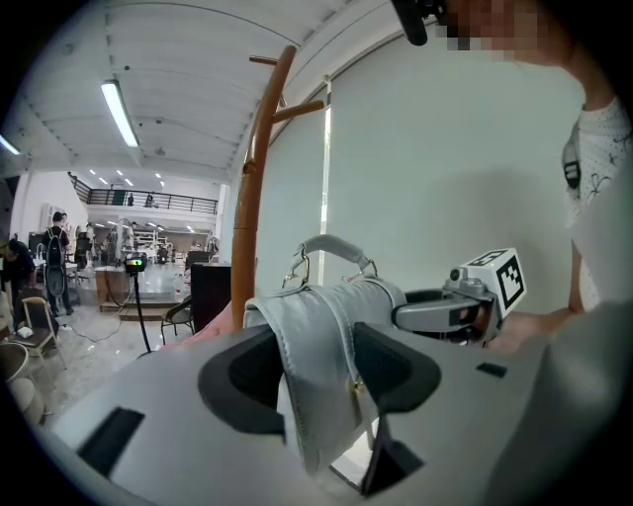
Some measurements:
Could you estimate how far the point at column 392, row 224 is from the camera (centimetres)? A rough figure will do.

roughly 51 centimetres

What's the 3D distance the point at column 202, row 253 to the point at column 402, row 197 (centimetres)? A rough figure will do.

roughly 381 centimetres

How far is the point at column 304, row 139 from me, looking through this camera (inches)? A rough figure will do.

roughly 40 inches

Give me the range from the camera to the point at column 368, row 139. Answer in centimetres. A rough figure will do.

roughly 59 centimetres

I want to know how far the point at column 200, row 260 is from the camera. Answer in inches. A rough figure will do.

roughly 110 inches

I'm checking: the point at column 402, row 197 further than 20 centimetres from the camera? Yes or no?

yes

